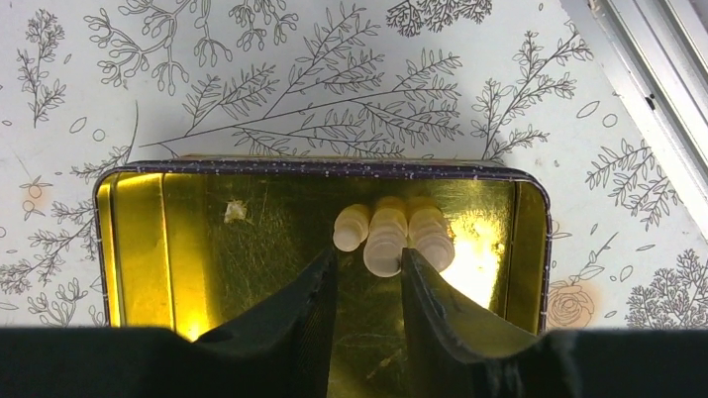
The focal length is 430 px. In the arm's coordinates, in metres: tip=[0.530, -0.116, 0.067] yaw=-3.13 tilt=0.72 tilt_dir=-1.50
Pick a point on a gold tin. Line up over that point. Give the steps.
Gold tin: at (215, 224)
Spot straight below the gripper: (370, 254)
Error right in the image ~ -0.079 m
Error up in the image ~ 0.000 m
Image right, in the arm's axes = (cos(yaw), sin(yaw)) = (cos(-3.13), sin(-3.13)) = (-1.000, -0.012)
Image up, in the arm's axes = (-sin(yaw), cos(yaw)) = (0.012, -1.000)
Move = error right * image right + error up * image up = -0.079 * (-1.000, -0.012) + 0.000 * (0.012, -1.000) = (0.079, 0.001) m
New position = tip + move = (0.530, -0.116) + (0.079, 0.001) = (0.609, -0.115) m
Length of the move = sqrt(0.079**2 + 0.001**2) = 0.079 m
Lined up to begin with (within 0.02 m)? 0.079 >= 0.02, so no
